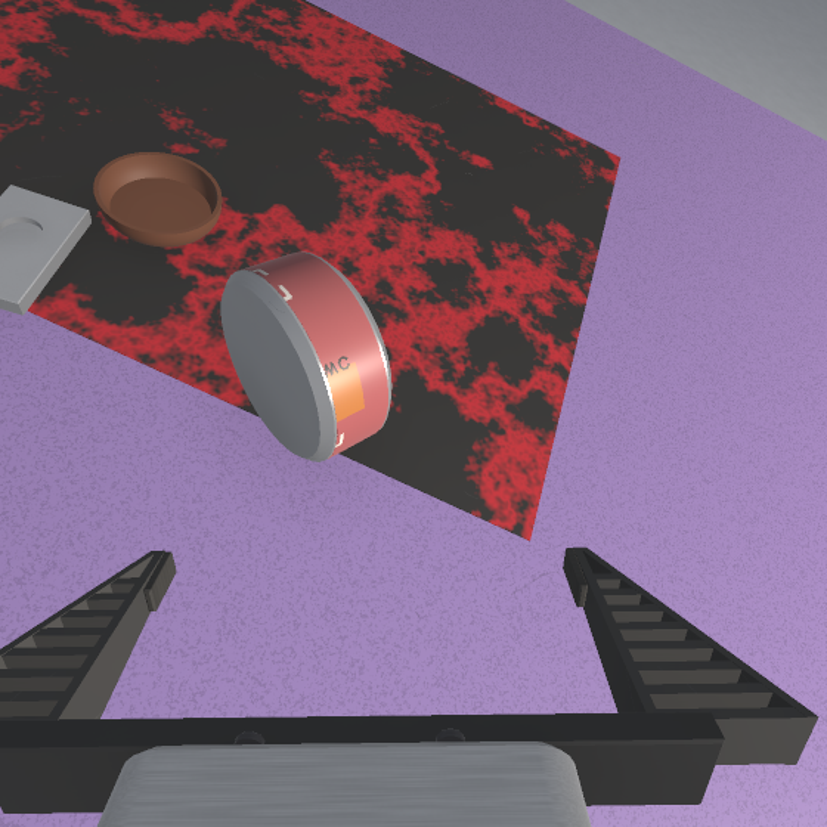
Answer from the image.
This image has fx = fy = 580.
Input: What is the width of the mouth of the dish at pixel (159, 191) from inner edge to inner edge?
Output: 5.9cm
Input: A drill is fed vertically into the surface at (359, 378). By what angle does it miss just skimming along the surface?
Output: 40°
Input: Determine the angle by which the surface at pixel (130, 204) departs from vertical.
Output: 90°
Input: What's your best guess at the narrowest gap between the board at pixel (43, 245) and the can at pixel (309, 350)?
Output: 9.4cm
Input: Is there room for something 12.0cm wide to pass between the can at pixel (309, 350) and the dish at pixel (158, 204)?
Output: nope
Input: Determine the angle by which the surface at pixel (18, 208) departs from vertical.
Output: 89°
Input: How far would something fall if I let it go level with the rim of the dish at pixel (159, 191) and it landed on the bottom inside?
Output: 1.2cm
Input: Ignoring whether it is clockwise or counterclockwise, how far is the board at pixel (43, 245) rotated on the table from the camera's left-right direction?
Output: 80°
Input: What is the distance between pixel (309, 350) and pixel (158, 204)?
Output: 18.2cm
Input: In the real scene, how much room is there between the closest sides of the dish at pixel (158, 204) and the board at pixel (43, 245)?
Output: 0.5cm
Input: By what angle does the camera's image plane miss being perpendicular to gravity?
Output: 35°
